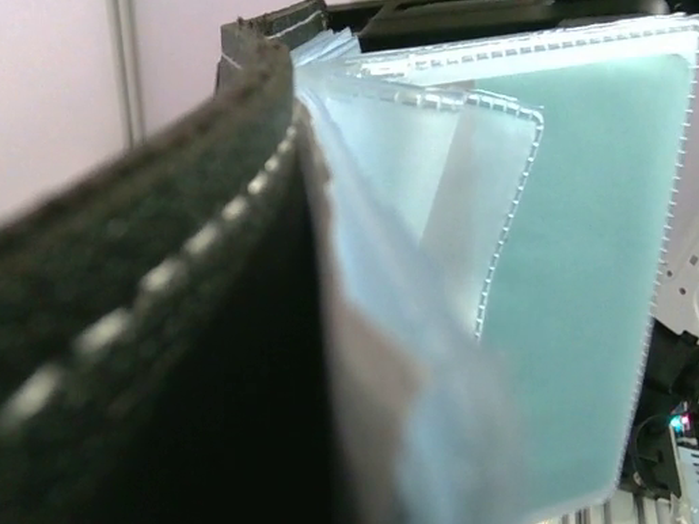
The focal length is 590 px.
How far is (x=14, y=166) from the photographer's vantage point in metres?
0.729

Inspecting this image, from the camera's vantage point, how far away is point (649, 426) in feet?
1.977

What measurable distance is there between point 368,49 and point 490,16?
0.095 ft

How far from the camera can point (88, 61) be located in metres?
0.821

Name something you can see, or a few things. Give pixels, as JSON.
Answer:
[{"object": "teal card", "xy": [581, 289]}]

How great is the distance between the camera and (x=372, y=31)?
0.145 metres

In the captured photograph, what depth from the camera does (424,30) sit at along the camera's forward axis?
140 mm

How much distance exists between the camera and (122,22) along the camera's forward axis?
2.804 ft

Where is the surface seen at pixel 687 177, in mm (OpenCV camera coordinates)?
(440, -111, 805)

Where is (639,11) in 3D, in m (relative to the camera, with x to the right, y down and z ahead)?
(0.060, -0.052, 0.128)

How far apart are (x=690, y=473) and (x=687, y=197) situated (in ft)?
1.273

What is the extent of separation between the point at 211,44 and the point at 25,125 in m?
0.289

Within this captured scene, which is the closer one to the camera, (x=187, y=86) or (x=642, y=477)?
(x=642, y=477)

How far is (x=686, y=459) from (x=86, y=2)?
0.910 m

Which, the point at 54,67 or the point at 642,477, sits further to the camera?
the point at 54,67

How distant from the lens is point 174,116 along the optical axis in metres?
0.943

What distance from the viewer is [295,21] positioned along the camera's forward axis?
154 millimetres

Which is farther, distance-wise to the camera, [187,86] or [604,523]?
[187,86]
